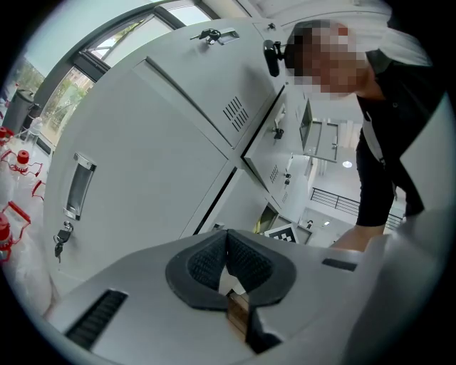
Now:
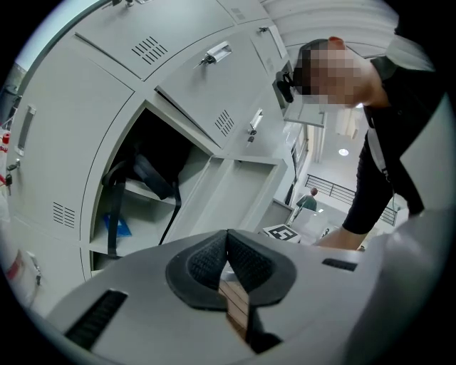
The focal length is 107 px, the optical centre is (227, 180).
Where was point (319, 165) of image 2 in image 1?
[324, 177]
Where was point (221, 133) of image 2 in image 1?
[271, 182]
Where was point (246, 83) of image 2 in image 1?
[287, 137]
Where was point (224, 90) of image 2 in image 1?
[277, 150]
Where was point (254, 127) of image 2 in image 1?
[288, 170]
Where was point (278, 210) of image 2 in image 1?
[301, 233]
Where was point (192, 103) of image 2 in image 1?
[263, 166]
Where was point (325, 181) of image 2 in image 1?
[330, 194]
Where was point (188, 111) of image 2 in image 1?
[260, 173]
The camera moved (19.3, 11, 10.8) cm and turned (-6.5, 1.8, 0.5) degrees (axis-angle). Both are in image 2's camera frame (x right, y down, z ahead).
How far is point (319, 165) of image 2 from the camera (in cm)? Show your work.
Match in image 1: (324, 177)
Lens distortion: too large to triangulate
Depth by eye: about 493.0 cm
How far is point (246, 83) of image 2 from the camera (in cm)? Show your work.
Match in image 1: (287, 137)
Lens distortion: too large to triangulate
Depth by eye: about 31.8 cm
